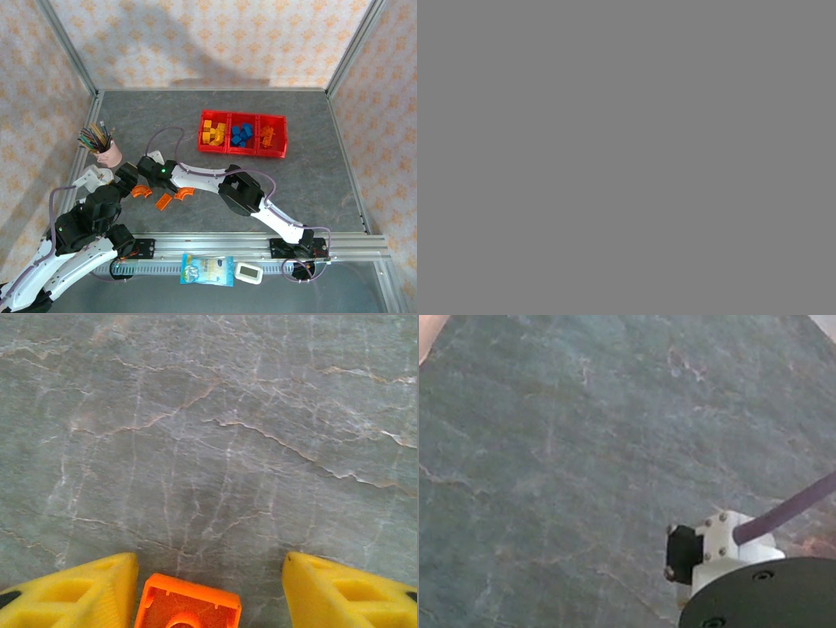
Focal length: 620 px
the spot at pixel column 604, row 401/the spot at pixel column 488, row 472 farther from lens: The spot at pixel column 604, row 401
estimated 3D distance, the spot at pixel column 517, row 395 to the spot at pixel column 746, row 592: 25.5 cm
camera-to-spot at pixel column 746, row 592 distance: 17.7 cm
the spot at pixel column 457, row 578 or the spot at pixel column 517, row 395 in front: The spot at pixel column 457, row 578
distance between the spot at pixel column 541, row 589 and the spot at pixel column 541, row 584: 0.3 cm
the spot at pixel column 541, row 584 depth: 35.2 cm
3D dist the spot at pixel column 604, row 401 to the spot at pixel column 457, row 578: 16.2 cm
